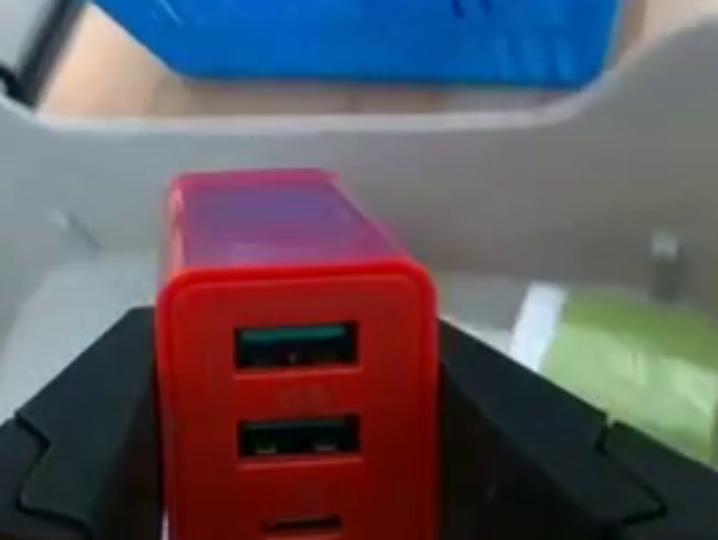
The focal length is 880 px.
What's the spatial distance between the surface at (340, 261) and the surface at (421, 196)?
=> ~100mm.
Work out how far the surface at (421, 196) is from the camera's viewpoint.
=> ~179mm.
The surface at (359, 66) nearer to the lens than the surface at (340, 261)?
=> Nope.
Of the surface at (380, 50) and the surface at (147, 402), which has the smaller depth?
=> The surface at (147, 402).
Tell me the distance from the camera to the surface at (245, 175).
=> ~131mm.
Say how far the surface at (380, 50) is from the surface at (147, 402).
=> ~157mm.
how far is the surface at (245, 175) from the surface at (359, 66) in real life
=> ~108mm.
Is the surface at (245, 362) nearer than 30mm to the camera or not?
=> Nope.
